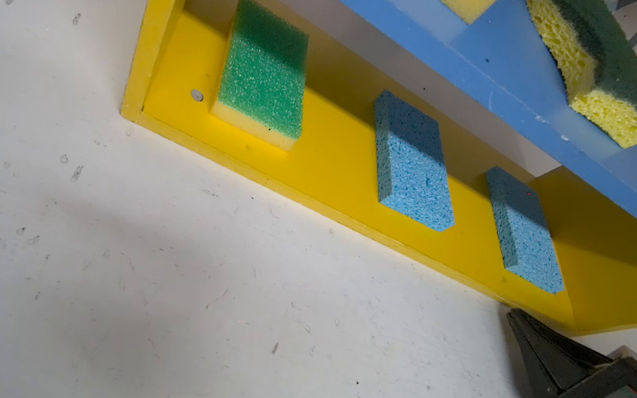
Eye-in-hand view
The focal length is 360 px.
The camera sees pixel (217,65) at a depth of 286 millimetres.
From the lens, pixel (11,307) is about 146 millimetres away.
Of the two, pixel (345,340) and pixel (58,192), the one nearest the camera is pixel (58,192).
Checking pixel (560,268) against pixel (469,247), the farther from the camera turns out to be pixel (560,268).
The actual distance between pixel (469,247) and pixel (560,268) is close to 173 millimetres.
The distance separating pixel (217,65) and pixel (345,340) is roughly 218 millimetres.
The distance between the lens and pixel (388,123) is 368 millimetres.
